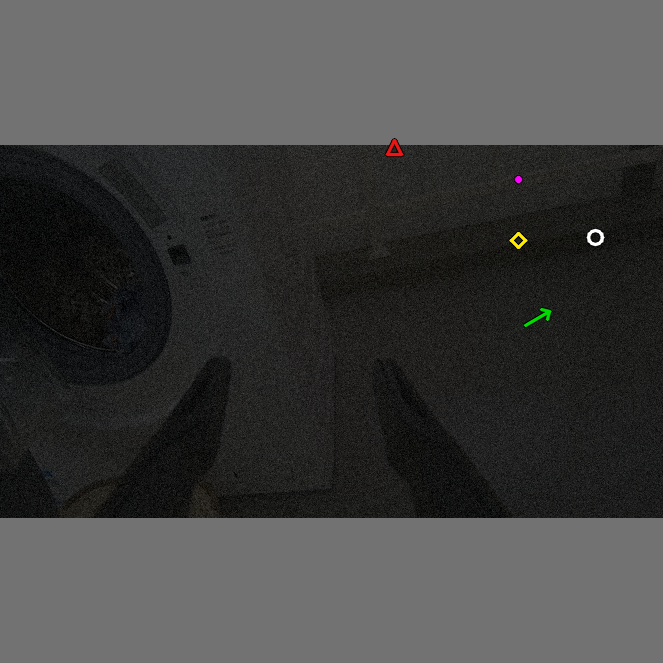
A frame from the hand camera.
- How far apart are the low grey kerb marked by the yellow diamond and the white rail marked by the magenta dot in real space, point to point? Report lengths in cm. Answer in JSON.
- {"value_cm": 19.4}
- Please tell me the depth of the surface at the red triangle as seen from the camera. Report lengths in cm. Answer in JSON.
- {"value_cm": 106.9}
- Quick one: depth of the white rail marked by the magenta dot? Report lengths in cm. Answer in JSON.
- {"value_cm": 110.0}
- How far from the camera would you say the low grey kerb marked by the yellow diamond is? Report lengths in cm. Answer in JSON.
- {"value_cm": 108.4}
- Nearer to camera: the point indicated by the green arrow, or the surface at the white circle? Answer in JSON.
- {"value": "point indicated by the green arrow"}
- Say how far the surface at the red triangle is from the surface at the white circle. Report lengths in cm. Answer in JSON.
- {"value_cm": 63.1}
